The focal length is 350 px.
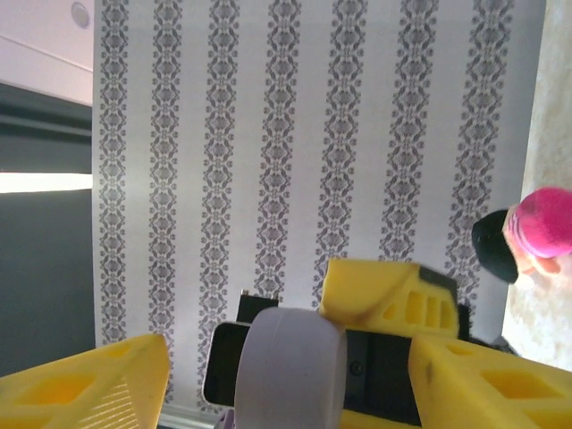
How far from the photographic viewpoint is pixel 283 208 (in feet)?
2.55

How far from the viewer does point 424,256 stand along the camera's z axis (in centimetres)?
72.7

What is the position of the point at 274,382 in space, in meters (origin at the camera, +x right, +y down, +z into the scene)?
(-0.003, 0.042, 0.089)

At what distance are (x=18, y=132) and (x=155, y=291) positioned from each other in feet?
5.60

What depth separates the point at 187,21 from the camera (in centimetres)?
77.5

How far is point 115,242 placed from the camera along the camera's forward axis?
866 mm

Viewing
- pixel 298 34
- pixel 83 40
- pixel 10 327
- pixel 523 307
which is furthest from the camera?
pixel 83 40

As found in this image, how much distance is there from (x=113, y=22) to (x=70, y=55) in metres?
1.69

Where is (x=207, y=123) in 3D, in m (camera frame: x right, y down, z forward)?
(-0.177, -0.213, 0.791)

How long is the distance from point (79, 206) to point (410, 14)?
2085 millimetres

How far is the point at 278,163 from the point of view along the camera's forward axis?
77.0cm

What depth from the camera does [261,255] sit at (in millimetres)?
799

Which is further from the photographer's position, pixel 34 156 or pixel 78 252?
pixel 78 252

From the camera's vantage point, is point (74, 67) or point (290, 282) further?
point (74, 67)

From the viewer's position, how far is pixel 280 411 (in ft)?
0.29

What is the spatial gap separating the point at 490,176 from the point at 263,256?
49.6 cm

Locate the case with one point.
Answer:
(290, 366)

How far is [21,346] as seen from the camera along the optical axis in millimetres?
1958
